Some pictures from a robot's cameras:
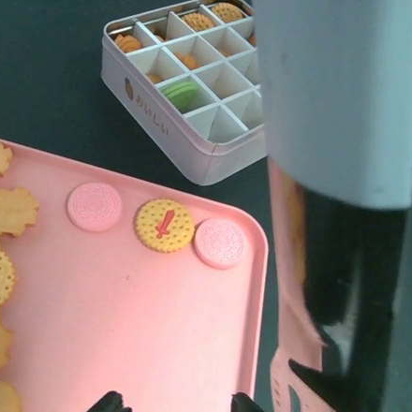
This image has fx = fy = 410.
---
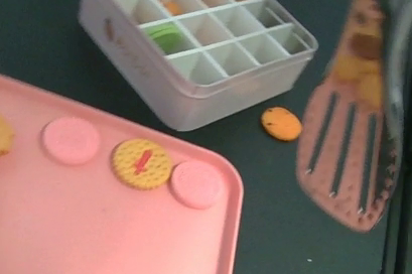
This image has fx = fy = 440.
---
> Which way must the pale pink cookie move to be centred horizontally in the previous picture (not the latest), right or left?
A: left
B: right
B
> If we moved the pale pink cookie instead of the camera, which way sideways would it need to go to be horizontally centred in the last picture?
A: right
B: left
A
